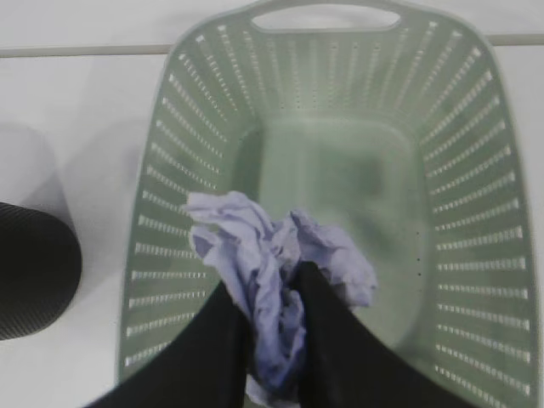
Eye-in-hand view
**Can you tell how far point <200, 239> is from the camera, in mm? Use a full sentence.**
The range from the camera to point <200, 239> is 110mm.

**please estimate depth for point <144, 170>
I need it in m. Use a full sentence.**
From the lens, point <144, 170> is about 0.181m away.

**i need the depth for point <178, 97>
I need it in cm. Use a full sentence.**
The camera sees point <178, 97> at a depth of 20.3cm.

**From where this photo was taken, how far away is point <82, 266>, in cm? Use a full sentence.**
Point <82, 266> has a depth from the camera of 26.6cm.

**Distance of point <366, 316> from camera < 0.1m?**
no

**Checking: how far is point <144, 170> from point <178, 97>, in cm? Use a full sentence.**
The actual distance between point <144, 170> and point <178, 97> is close to 4.3cm.

